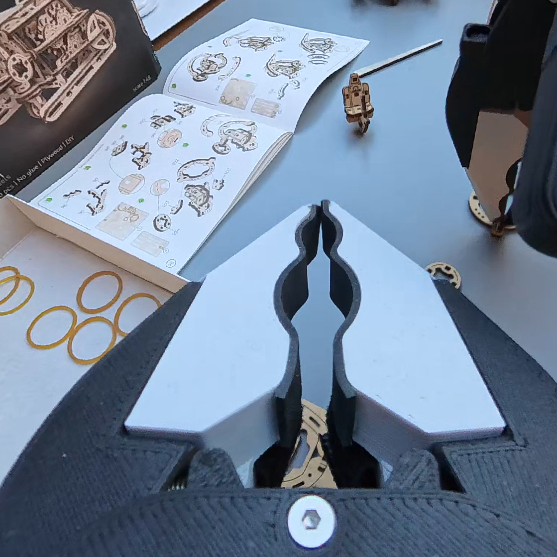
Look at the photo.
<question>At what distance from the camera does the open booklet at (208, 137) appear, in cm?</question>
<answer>Approx. 31 centimeters</answer>
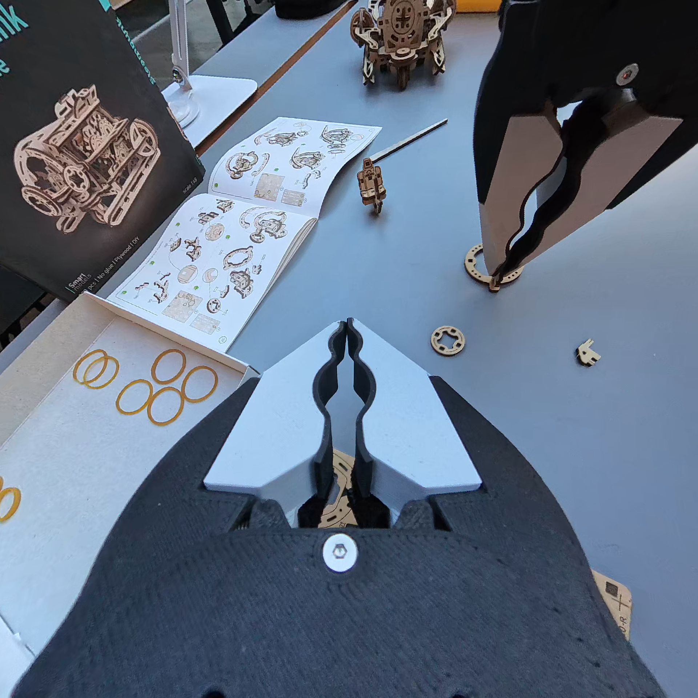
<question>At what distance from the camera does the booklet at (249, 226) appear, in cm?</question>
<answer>Approx. 27 centimeters</answer>
